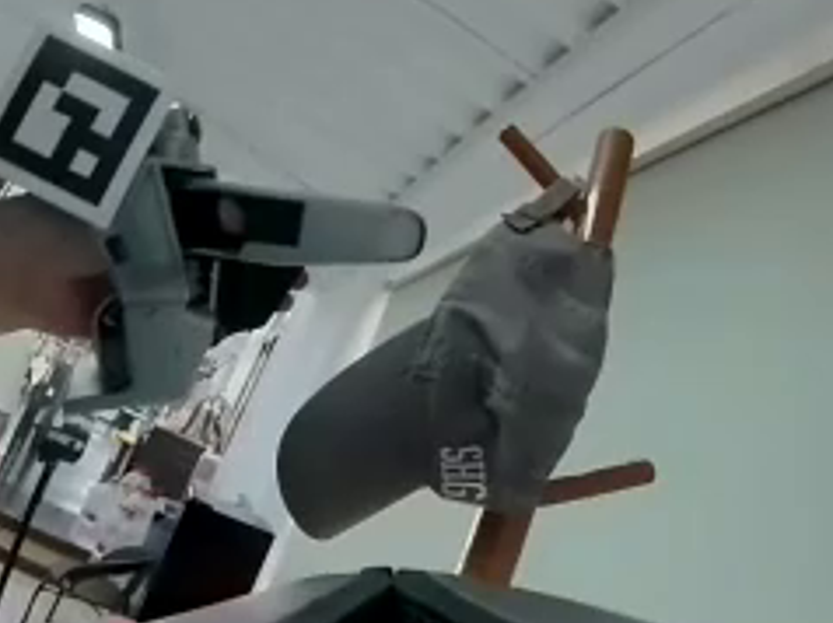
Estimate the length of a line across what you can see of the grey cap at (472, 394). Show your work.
Actual span ~ 12.1 cm
Edges: (411, 329), (547, 475)
Apparent span = sqrt((547 - 411)**2 + (475 - 329)**2) = 200 px
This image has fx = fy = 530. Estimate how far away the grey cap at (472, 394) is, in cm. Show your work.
Distance = focal length * actual span / apparent span = 530 * 12.1 / 200 = 32.1 cm
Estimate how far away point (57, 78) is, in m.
0.17
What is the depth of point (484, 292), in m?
0.32
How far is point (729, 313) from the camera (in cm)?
106.0
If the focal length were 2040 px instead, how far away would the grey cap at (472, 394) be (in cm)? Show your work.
Distance = focal length * actual span / apparent span = 2040 * 12.1 / 200 = 123.4 cm
